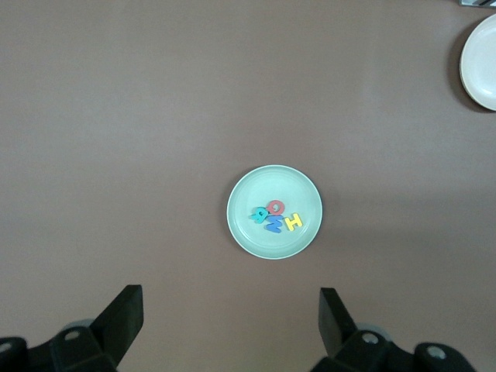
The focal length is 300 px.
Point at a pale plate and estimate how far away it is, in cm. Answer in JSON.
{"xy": [480, 62], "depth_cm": 62.3}
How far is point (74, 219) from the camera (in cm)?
63.5
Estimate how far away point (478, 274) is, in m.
0.69
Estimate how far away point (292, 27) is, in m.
0.61
